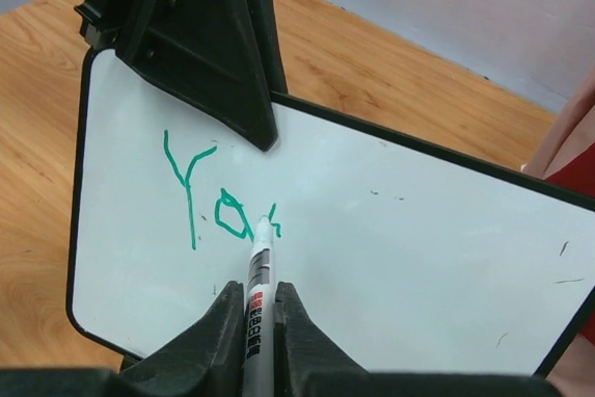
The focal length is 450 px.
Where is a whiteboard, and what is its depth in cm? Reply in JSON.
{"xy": [451, 261], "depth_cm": 22.7}
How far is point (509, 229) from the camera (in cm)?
21.3
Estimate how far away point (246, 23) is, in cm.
19.9
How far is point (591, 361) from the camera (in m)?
0.351
